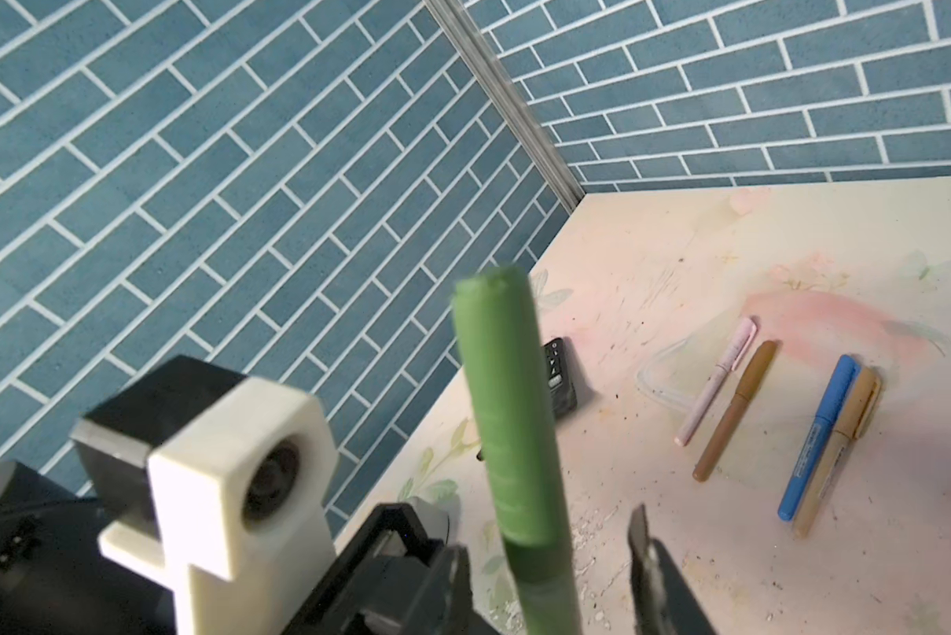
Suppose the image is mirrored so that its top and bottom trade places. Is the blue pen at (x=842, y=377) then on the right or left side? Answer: right
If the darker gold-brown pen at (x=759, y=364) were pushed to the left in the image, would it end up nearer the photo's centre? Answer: yes
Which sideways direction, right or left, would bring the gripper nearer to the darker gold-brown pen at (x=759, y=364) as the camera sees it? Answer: right
